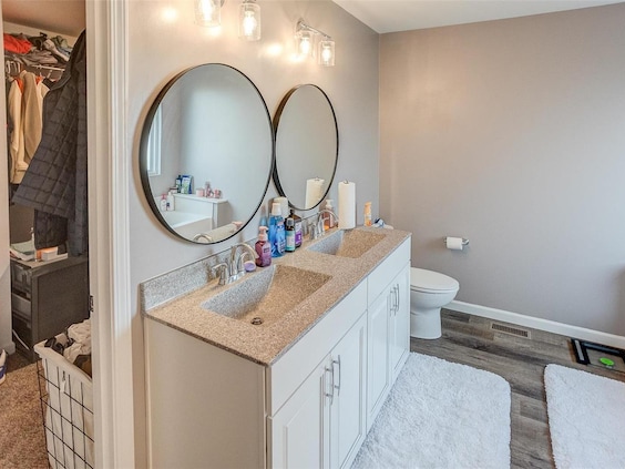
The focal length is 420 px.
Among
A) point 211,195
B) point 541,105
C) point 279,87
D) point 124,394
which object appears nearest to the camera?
point 124,394

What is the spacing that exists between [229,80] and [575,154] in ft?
8.06

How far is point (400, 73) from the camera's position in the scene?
340 centimetres

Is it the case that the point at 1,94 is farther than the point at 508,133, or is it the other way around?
the point at 508,133

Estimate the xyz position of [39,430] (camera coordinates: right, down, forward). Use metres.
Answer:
(-1.33, 0.95, 1.98)

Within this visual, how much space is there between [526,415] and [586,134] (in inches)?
74.3

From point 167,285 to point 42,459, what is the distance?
1.10 m

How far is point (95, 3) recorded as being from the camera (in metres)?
1.21

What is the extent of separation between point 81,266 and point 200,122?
5.79 ft

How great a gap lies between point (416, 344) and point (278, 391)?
197cm

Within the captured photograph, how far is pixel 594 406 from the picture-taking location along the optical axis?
2.26 metres

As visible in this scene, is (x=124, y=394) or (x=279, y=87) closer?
(x=124, y=394)

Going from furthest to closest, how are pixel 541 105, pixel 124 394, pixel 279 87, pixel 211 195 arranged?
pixel 541 105 > pixel 279 87 > pixel 211 195 > pixel 124 394

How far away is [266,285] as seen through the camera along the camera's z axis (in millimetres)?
1866

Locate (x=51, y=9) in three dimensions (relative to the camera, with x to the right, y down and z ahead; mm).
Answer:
(-1670, -1439, 2615)

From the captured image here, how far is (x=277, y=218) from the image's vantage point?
6.79 ft

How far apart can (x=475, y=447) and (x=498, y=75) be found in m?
2.49

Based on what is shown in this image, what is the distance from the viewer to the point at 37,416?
2091mm

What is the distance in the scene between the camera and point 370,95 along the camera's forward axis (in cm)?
332

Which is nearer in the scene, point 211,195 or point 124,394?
point 124,394

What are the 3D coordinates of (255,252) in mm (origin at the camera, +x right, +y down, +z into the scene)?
(-259, 80, 1873)

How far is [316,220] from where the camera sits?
256 centimetres

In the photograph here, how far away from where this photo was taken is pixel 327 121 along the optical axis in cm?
261
